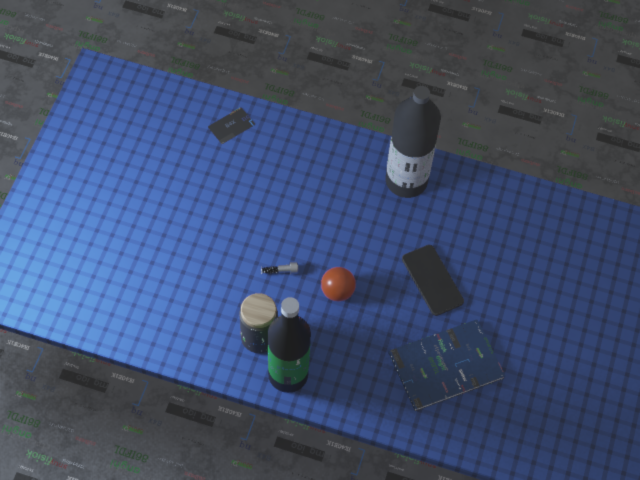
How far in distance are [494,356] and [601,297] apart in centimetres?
25.9

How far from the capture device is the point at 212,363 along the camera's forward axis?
2.49 m

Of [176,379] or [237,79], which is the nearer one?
[176,379]

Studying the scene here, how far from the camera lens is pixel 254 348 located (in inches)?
97.75

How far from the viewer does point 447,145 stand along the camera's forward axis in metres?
3.67

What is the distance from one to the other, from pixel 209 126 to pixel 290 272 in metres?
0.38

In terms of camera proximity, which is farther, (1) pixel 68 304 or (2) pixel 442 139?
(2) pixel 442 139

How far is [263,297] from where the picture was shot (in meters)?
2.42

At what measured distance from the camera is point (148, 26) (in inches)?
150.83

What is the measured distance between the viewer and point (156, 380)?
130.27 inches

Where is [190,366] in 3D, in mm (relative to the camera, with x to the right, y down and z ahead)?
(-245, 239, 2490)

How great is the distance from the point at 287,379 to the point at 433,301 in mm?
345

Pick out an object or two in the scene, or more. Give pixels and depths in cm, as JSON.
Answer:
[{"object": "bottle", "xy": [412, 144], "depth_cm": 250.4}]

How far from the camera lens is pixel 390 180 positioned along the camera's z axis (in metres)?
2.66

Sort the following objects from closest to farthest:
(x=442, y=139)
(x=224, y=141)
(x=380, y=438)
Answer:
(x=380, y=438)
(x=224, y=141)
(x=442, y=139)

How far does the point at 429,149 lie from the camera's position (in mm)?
2536

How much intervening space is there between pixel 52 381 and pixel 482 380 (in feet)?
4.18

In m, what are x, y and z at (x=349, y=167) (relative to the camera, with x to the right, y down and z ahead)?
(0.061, -0.149, 2.710)
